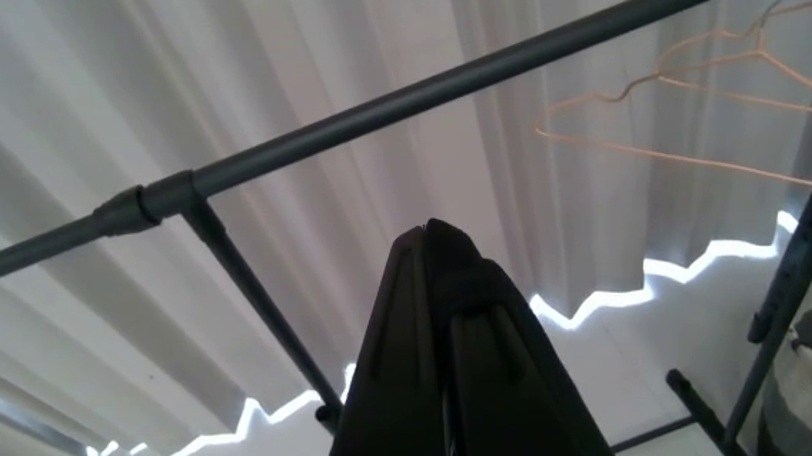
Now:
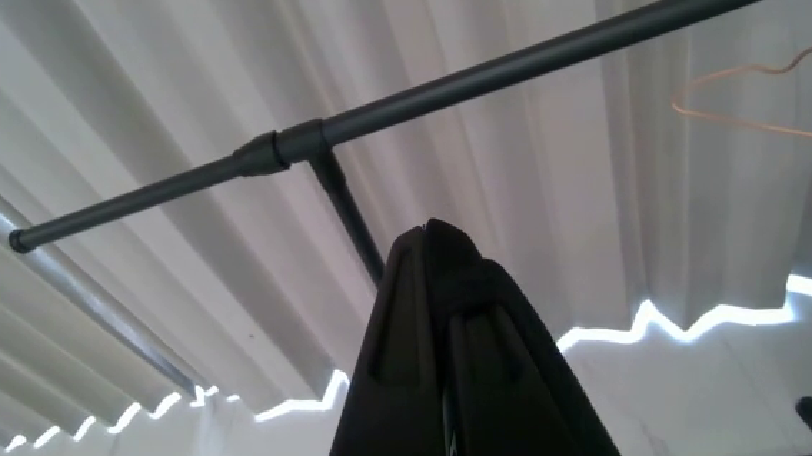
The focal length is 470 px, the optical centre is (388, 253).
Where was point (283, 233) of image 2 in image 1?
[173, 271]
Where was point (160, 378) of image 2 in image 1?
[41, 446]
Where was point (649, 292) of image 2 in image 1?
[537, 287]
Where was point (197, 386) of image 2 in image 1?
[90, 448]
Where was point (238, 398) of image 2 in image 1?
[143, 446]
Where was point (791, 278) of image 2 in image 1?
[646, 262]
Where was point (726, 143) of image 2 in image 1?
[586, 151]
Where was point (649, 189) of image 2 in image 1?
[527, 196]
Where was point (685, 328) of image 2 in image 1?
[569, 316]
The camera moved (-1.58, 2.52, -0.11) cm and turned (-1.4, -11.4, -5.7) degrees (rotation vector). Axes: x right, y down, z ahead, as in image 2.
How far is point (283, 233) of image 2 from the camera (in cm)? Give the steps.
In image 1: (173, 271)
Lens distortion: small
With the camera's turn undone = (173, 271) rotated by (1.4, 11.4, 5.7) degrees = (278, 243)
Disparity in y = 243 - 233 = 10 px
Pixels from centre = 243 - 253 = -10 px
Depth = (focal length * move down - pixels from centre * move ahead) / disparity = (470 * 2.52 - (-10) * (-0.11)) / 10 = (1184.4 - 1.1) / 10 = 1183.3 / 10 = 118.3 cm
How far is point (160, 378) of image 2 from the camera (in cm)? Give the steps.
In image 1: (41, 446)
Lens distortion: small
With the camera's turn undone = (41, 446) rotated by (1.4, 11.4, 5.7) degrees = (156, 385)
Disparity in y = 385 - 378 = 7 px, too small to triangulate
Depth ≈ 170.6 cm
